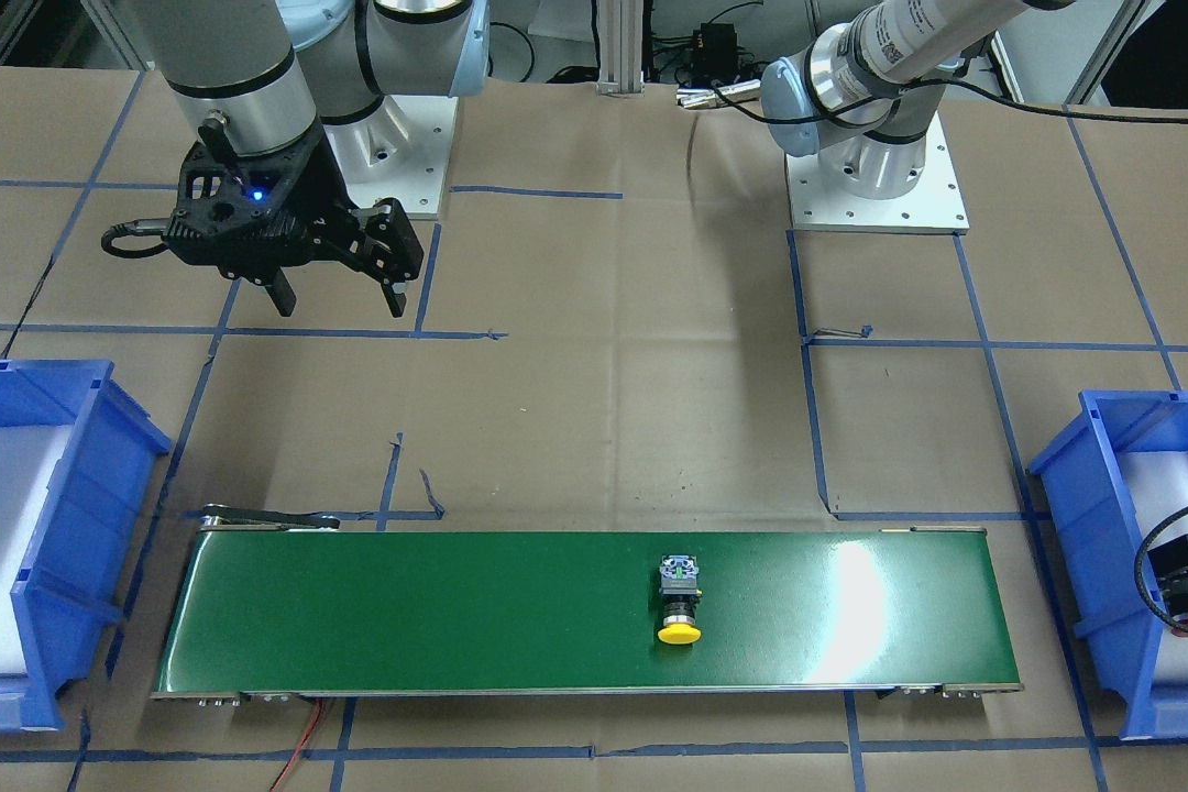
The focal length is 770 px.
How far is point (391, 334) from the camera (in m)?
0.957
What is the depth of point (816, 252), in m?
1.057
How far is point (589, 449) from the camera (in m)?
0.895
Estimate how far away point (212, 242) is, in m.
0.463
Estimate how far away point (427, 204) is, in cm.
105.1
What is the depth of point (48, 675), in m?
0.682
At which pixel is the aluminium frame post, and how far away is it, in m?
(620, 22), 1.088 m
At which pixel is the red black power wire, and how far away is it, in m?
(309, 733), 0.727 m
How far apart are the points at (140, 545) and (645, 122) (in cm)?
84.9
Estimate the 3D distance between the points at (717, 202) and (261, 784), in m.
0.867
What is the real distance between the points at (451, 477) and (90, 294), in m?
0.547
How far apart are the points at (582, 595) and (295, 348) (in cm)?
49.7
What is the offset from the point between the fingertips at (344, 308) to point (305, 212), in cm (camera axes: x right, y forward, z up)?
2.4, -11.9, 5.0
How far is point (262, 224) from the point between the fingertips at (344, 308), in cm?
17.9
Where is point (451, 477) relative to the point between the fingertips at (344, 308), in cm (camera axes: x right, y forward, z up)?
2.2, 23.1, -16.4
